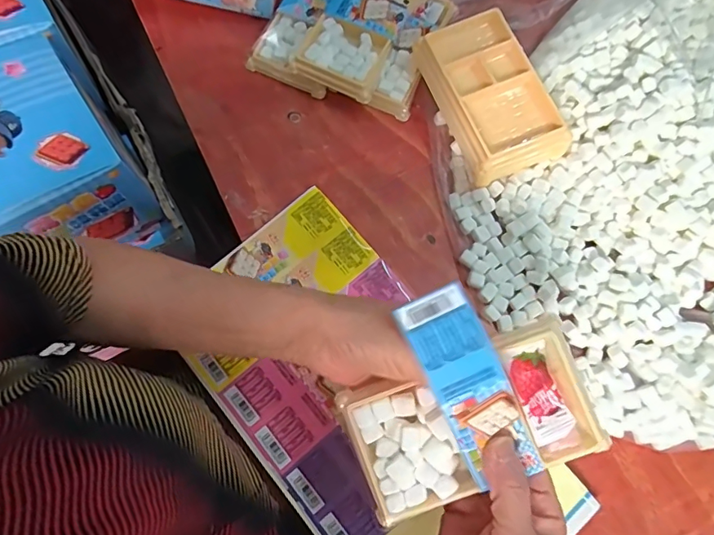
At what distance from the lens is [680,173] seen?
1.292ft

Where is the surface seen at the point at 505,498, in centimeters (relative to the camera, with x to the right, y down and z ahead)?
(7.6, 11.9, 24.3)

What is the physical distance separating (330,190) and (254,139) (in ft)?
0.277

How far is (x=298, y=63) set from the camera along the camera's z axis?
41.8cm

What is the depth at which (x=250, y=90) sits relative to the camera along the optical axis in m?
0.441

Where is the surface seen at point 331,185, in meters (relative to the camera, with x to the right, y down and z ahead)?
(-0.022, -0.072, 0.416)

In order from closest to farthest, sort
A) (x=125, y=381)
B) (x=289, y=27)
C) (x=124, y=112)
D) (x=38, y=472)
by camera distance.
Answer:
1. (x=38, y=472)
2. (x=125, y=381)
3. (x=289, y=27)
4. (x=124, y=112)

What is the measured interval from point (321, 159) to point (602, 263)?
25.4cm

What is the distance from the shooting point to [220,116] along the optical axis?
1.428 ft

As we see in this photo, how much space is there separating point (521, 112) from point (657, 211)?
13.9 centimetres

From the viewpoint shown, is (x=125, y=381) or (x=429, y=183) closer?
(x=125, y=381)

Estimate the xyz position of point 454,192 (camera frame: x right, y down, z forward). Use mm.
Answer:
(85, -65, 414)

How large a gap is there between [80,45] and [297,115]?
295 millimetres

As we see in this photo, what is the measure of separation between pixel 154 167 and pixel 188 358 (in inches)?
8.52

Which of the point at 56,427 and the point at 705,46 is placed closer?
the point at 56,427

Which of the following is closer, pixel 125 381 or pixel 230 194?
pixel 125 381

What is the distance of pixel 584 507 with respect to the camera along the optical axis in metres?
0.352

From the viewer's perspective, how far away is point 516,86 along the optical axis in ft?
1.293

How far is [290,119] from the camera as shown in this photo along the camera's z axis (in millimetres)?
434

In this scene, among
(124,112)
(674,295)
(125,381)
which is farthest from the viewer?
(124,112)

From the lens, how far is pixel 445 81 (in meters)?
0.405

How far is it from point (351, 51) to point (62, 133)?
0.250 meters

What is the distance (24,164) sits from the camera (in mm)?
371
